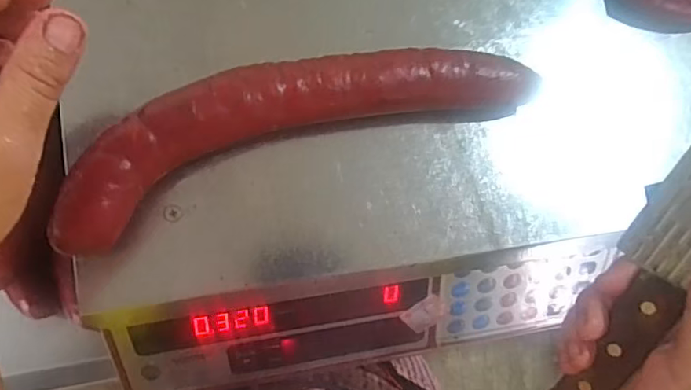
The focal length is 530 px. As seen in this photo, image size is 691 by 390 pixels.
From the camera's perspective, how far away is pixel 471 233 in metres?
0.327

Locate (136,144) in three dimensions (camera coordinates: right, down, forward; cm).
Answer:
(-10.8, -2.6, 27.4)

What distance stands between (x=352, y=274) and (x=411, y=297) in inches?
2.48

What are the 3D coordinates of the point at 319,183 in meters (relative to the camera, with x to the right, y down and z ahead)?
(-0.016, -0.007, 0.315)

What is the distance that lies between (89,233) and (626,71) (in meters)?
0.536

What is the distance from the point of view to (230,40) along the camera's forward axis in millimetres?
326

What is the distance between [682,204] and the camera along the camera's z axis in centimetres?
25.7

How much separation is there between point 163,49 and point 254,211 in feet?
0.367

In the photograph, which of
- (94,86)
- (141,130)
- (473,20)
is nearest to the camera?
(141,130)

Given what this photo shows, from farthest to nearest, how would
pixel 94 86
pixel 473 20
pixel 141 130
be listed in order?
pixel 473 20 > pixel 94 86 > pixel 141 130

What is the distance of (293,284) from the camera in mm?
311

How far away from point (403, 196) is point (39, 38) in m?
0.204

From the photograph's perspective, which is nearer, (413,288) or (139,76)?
(139,76)

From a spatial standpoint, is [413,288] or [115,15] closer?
[115,15]

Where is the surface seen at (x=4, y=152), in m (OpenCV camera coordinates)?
(-0.119, -0.015, 0.186)

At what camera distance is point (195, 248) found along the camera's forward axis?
0.304m

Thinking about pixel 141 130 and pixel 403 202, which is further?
pixel 403 202

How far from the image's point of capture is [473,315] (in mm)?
385

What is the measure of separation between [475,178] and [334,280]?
0.107 meters

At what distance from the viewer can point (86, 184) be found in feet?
0.883

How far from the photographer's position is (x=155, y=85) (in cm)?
31.6

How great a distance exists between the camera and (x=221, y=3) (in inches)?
12.89

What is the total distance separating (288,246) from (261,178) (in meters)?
0.043
